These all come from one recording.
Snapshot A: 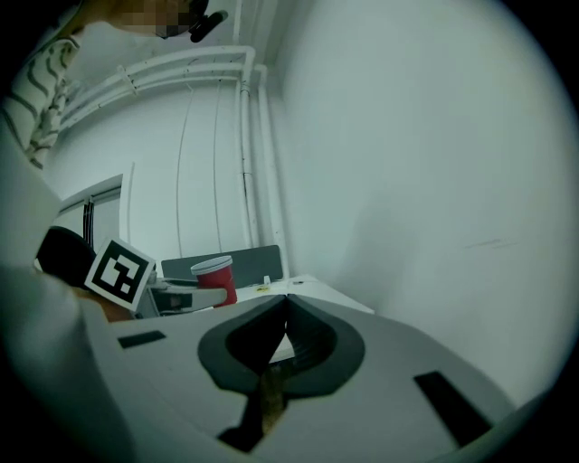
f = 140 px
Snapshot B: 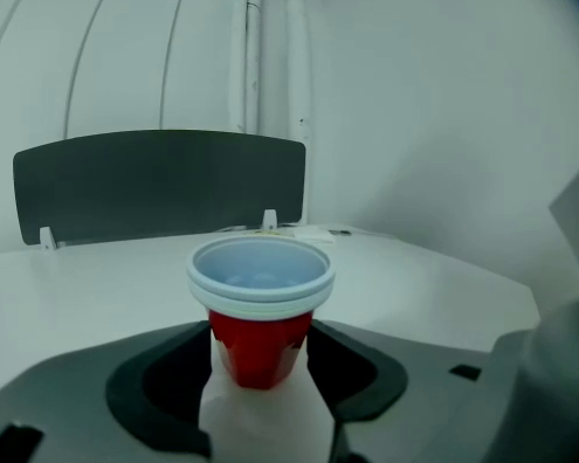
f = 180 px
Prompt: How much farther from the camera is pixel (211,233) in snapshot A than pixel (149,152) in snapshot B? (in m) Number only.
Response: 0.62

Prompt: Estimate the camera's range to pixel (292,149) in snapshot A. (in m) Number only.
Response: 1.10

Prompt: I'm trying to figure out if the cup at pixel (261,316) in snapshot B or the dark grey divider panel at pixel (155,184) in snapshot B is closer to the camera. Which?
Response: cup

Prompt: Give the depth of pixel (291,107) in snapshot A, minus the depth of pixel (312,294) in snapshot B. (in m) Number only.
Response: 0.92

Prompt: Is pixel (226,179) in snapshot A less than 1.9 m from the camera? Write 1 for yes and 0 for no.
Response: 1

